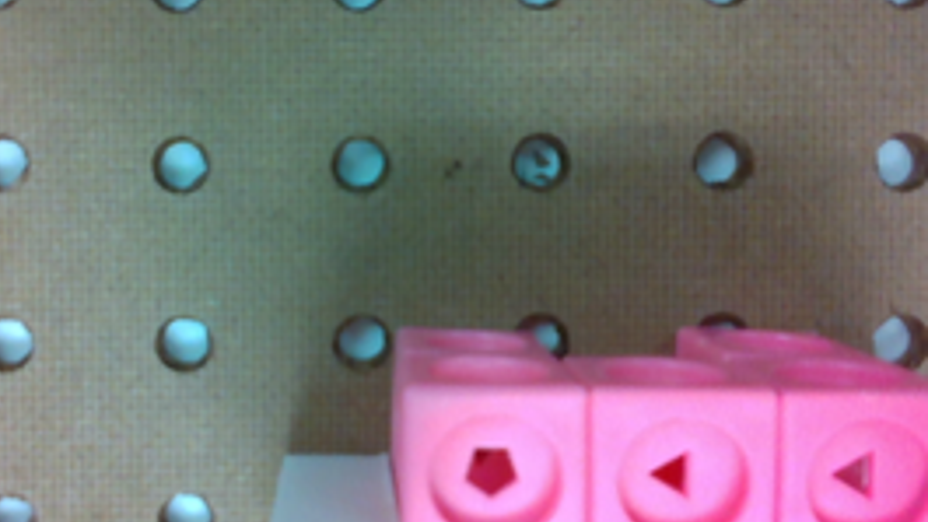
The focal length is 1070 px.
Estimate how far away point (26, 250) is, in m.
0.15
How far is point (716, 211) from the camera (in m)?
0.15
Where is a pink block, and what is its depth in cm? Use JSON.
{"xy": [681, 432], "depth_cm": 11.3}
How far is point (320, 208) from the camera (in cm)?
15.1
